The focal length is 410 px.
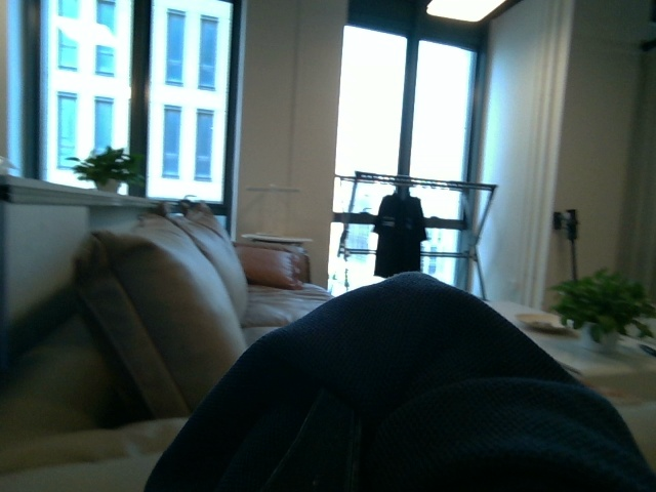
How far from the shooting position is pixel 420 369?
3.27 inches

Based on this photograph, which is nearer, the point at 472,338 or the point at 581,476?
the point at 581,476

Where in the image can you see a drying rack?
[442, 186]

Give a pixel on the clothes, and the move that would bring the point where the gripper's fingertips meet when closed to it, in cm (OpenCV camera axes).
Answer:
[410,390], offset (0.8, 0.5, -2.1)

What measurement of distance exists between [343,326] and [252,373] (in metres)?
0.02

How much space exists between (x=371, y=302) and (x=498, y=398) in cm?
3.4

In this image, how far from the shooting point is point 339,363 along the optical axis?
8.3cm

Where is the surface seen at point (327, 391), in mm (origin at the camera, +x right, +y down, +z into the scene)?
(0, 27, 80)

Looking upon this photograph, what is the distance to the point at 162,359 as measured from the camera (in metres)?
0.53

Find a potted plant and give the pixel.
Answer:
[600,301]

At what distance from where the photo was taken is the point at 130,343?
51.5 centimetres

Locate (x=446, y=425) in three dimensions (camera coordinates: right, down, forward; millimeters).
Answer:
(20, 29, 68)

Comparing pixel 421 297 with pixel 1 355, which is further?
pixel 1 355

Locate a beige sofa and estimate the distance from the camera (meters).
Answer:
[175,297], 0.560 meters

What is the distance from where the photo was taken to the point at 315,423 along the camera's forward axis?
2.77 inches

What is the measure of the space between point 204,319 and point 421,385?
0.54 metres

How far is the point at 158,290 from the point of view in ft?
1.79

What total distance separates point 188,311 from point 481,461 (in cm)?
55.3

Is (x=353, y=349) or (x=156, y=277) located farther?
(x=156, y=277)

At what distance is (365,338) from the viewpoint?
0.09 m

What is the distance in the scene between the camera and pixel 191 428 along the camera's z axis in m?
0.10
